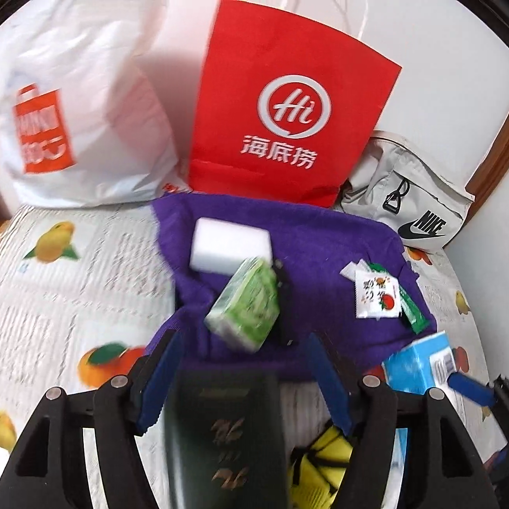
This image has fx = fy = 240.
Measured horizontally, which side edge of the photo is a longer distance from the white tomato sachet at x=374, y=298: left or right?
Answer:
left
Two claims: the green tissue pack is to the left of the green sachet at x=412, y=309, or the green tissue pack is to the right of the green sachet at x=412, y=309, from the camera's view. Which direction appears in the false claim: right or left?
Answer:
right
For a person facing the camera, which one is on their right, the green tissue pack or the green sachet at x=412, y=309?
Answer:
the green tissue pack
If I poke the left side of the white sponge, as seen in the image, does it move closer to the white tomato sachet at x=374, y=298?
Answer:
yes
